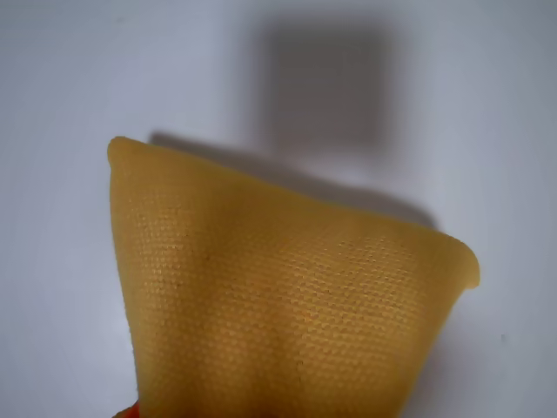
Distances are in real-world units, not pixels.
**Question:** Please determine how far apart the spot at pixel x=533, y=64 and the spot at pixel x=362, y=90 are.
**Answer:** 0.06 metres

**Question:** What distance is the spot at pixel x=356, y=77 from the camera at?
**Answer:** 0.10 metres

**Question:** Give me the depth of the spot at pixel x=265, y=170.
**Answer:** 0.09 metres

**Question:** Could you work out the distance between the spot at pixel x=356, y=77 and the spot at pixel x=116, y=368?
**Answer:** 0.12 metres

**Question:** Estimate the camera's range to the spot at pixel x=533, y=64.
**Answer:** 0.10 metres

**Question:** Estimate depth: the spot at pixel x=194, y=23.
**Answer:** 0.09 metres

**Question:** Distance of the spot at pixel x=72, y=30 from the lens?
**Answer:** 0.08 metres

**Question:** Please report the distance between the lens and the spot at pixel x=362, y=90.
**Answer:** 0.10 metres

